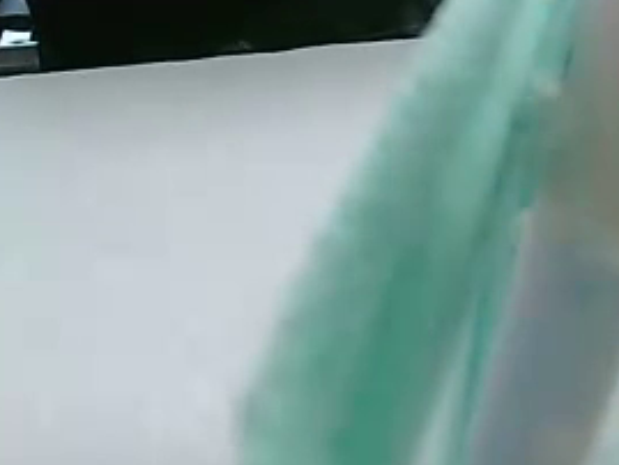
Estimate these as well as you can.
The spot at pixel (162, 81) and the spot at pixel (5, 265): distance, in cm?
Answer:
around 13.3 centimeters
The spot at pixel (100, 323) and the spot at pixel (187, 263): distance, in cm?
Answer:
around 4.0 centimeters
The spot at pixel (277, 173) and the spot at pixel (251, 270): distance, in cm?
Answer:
around 6.1 centimeters
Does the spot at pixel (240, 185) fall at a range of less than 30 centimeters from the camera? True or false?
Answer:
false
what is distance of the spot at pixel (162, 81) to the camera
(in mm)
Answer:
around 495 millimeters
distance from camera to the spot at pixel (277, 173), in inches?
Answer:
around 17.0 inches
